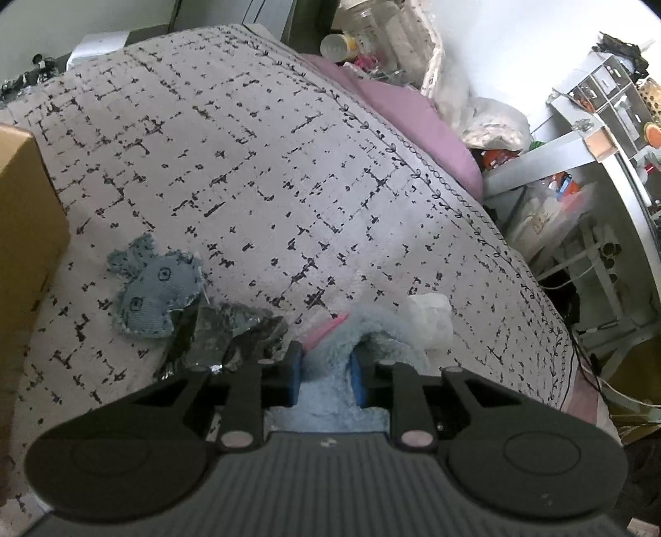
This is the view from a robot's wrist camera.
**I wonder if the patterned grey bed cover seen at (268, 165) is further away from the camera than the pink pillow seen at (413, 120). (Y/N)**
N

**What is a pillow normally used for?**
Resting your head on.

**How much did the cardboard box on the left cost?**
The photo doesn't show its price, so I can't tell.

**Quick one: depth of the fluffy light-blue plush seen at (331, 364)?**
5.0 inches

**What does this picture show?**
A black gripper reaches over a patterned bed cover toward a fluffy light-blue item, with a blue-grey toy, dark crinkled plastic and a cardboard box nearby and a cluttered desk in the background.

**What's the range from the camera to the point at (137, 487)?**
1.5 inches

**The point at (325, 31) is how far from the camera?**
17.4 inches

